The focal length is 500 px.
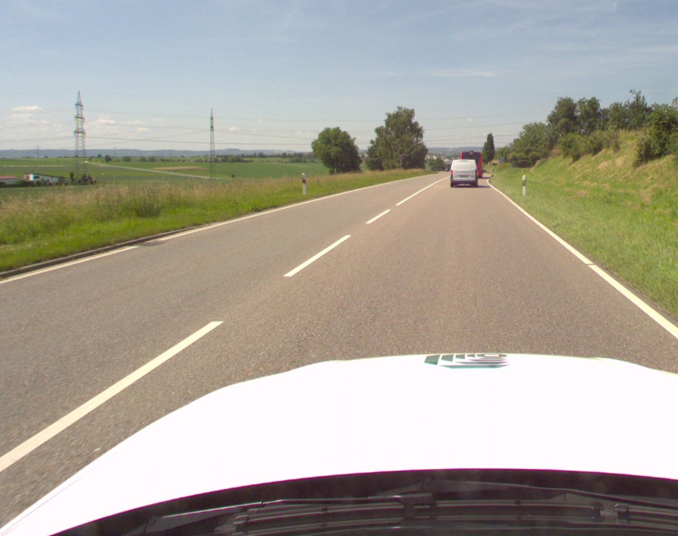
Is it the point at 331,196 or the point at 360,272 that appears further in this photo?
the point at 331,196

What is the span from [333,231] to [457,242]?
3.38 meters

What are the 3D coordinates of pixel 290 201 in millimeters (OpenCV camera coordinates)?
(-1710, -2593, 20476)

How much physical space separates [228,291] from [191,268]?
1.95 meters

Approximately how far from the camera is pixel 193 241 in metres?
11.2

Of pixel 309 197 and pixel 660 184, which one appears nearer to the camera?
pixel 660 184

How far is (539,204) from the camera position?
1590 centimetres

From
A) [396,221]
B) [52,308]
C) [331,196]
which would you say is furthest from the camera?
[331,196]

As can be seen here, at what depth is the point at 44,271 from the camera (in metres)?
8.82

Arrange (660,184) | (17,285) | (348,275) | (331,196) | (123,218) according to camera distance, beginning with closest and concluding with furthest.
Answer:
(348,275)
(17,285)
(123,218)
(660,184)
(331,196)

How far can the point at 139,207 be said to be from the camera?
1559cm

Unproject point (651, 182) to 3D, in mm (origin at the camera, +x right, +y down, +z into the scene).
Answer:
(12356, -3053, 17671)

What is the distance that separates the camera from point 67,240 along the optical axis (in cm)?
1047

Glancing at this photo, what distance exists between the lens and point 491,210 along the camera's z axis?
16069mm

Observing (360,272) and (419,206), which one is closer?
(360,272)

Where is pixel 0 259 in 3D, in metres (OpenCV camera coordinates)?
(-4.82, -0.26, 9.00)

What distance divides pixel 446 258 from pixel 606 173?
21475 millimetres

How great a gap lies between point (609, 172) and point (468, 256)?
69.2ft

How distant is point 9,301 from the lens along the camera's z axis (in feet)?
23.2

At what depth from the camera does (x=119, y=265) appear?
8956mm

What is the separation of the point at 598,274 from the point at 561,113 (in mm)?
74781

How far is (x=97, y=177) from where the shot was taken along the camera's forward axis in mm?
14298

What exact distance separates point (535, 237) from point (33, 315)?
793cm
